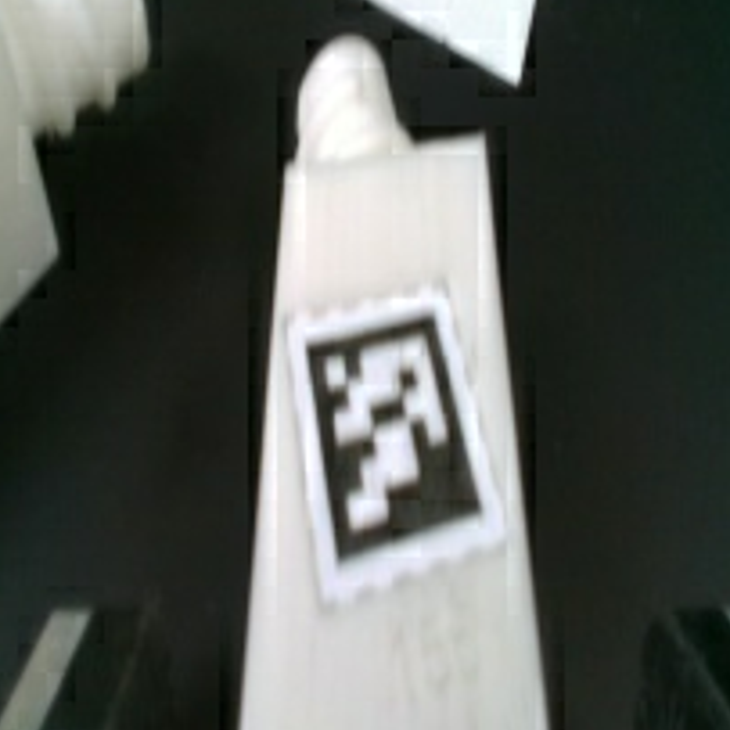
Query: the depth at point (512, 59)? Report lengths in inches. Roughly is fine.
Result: 7 in.
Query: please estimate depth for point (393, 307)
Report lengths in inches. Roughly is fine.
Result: 3 in.
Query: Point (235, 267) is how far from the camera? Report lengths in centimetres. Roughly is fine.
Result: 13 cm.
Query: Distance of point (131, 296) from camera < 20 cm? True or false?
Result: True.
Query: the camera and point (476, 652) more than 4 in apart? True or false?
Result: False.
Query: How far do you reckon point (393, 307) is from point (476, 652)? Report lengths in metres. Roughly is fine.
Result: 0.03 m.
